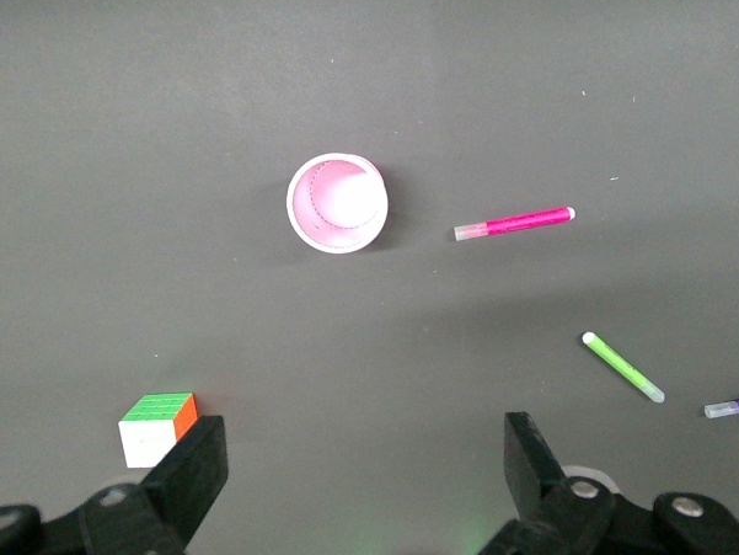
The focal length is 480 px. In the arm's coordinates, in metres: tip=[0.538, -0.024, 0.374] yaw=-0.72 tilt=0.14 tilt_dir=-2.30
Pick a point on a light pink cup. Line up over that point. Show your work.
Light pink cup: at (337, 197)
Going straight down, the gripper lands at: (388, 244)
Offset right in the picture: about -0.054 m
Offset up in the picture: about 0.055 m
Picture right, in the arm's axes = (cos(yaw), sin(yaw)) = (cos(-0.72), sin(-0.72)) = (0.752, -0.659)
Picture up, in the arm's axes = (-sin(yaw), cos(yaw)) = (0.659, 0.752)
Move = offset right * picture right + offset up * picture up = -0.054 * (0.752, -0.659) + 0.055 * (0.659, 0.752) = (-0.004, 0.077) m
Target = tip + move = (0.538, -0.024) + (-0.004, 0.077) = (0.534, 0.053) m
Distance to move = sqrt((-0.004)^2 + 0.077^2) = 0.077 m
Already lined up (within 0.02 m)? 0.077 >= 0.02, so no
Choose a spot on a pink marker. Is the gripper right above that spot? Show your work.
Pink marker: at (556, 215)
Going straight down, the gripper lands at: (388, 244)
Offset right in the picture: about 0.186 m
Offset up in the picture: about 0.029 m
Picture right, in the arm's axes = (cos(yaw), sin(yaw)) = (cos(-0.72), sin(-0.72)) = (0.752, -0.659)
Picture up, in the arm's axes = (-sin(yaw), cos(yaw)) = (0.659, 0.752)
Move = offset right * picture right + offset up * picture up = 0.186 * (0.752, -0.659) + 0.029 * (0.659, 0.752) = (0.159, -0.101) m
Target = tip + move = (0.538, -0.024) + (0.159, -0.101) = (0.697, -0.125) m
Distance to move = sqrt(0.159^2 + (-0.101)^2) = 0.188 m
Lined up (within 0.02 m)? 0.188 >= 0.02, so no
